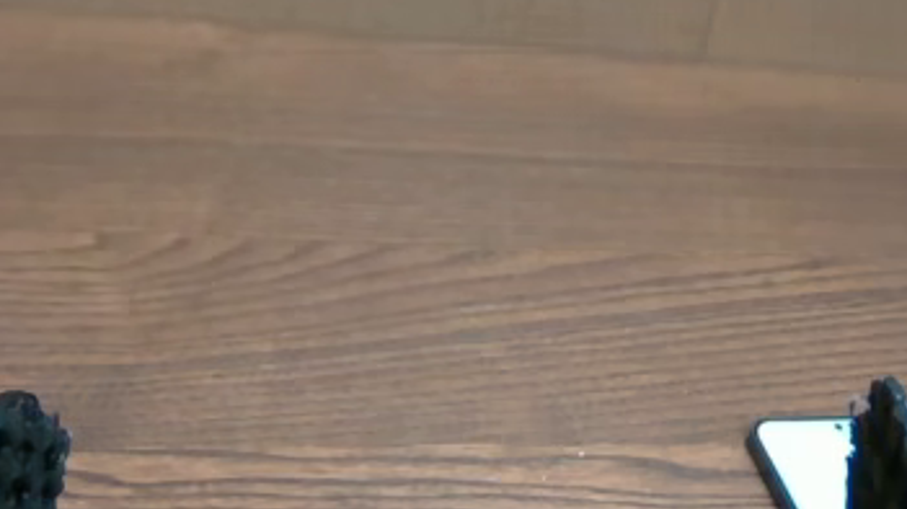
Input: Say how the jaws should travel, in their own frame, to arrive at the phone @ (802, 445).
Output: 13.1 centimeters right, 17.6 centimeters down and 16.7 centimeters forward
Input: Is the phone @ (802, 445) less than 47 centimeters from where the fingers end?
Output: yes
